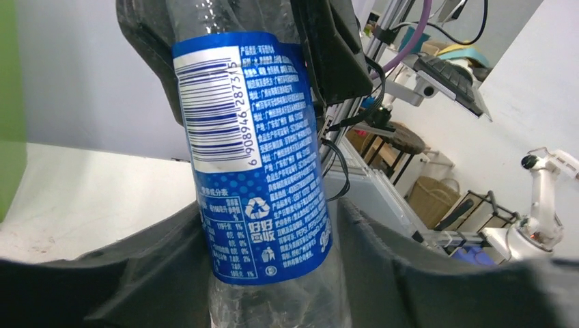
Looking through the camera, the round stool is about 1.746 m away.
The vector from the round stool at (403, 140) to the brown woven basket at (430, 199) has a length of 0.574 m.
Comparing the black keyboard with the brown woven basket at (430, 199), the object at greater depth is the brown woven basket.
